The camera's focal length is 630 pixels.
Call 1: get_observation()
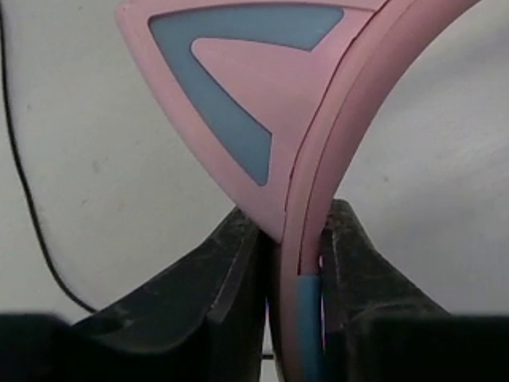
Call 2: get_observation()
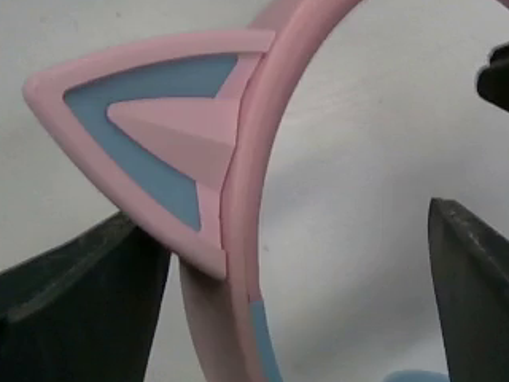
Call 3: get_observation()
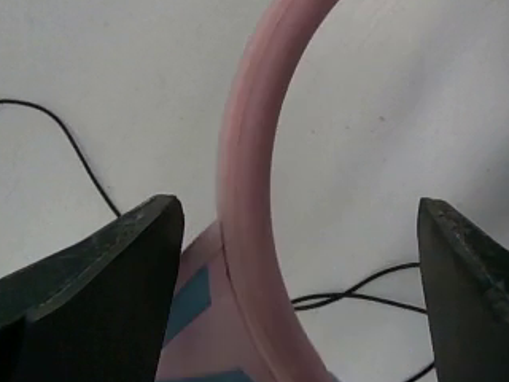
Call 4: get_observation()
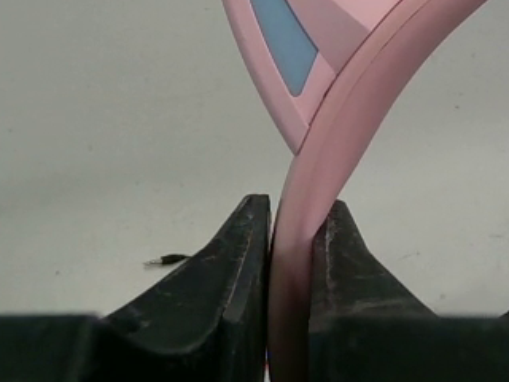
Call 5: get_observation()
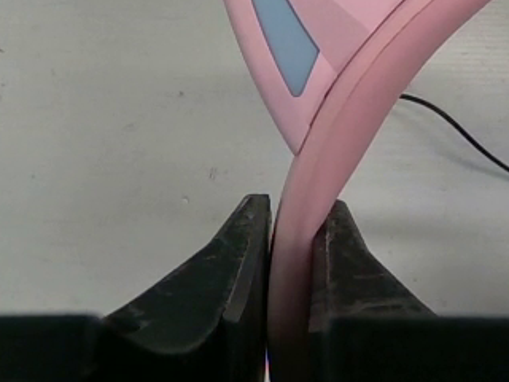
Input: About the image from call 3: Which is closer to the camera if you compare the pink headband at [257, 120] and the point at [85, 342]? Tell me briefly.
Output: Should be the point at [85, 342].
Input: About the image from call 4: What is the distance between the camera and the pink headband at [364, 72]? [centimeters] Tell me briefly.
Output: Somewhere near 11.5 cm.
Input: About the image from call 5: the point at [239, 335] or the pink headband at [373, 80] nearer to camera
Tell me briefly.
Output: Should be the point at [239, 335].
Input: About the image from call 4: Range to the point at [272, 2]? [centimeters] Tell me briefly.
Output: Depth: 11.9 cm.
